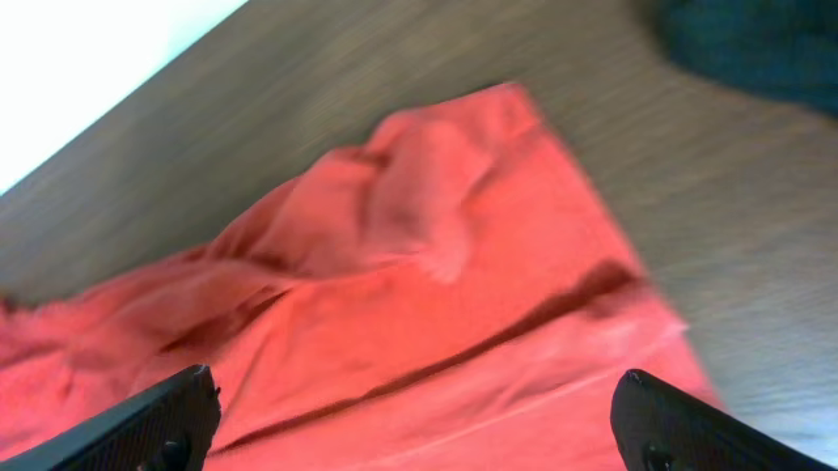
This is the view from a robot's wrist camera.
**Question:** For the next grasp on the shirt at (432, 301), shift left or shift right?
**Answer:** Right for the shirt at (432, 301).

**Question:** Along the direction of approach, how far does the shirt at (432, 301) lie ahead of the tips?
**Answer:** Something like 6.2 in.

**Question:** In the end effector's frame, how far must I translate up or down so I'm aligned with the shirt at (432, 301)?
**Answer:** Move 3.2 in down.

